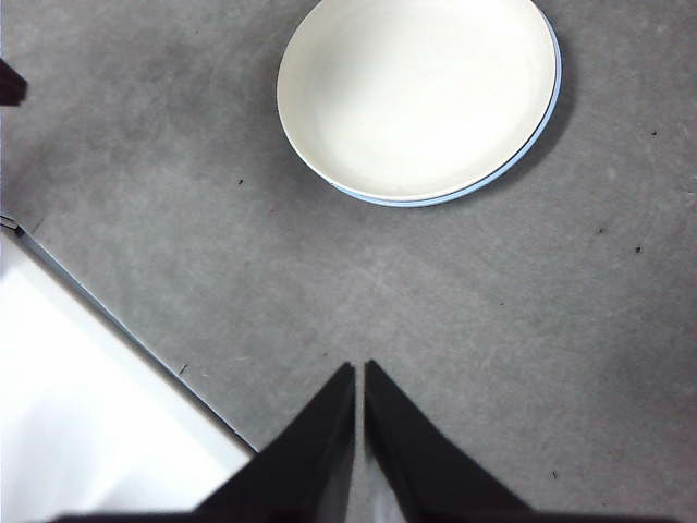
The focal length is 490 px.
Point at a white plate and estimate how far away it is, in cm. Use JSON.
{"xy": [410, 98], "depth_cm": 38.6}
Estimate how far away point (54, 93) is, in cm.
51.6
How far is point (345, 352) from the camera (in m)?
0.35
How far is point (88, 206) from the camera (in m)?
0.46
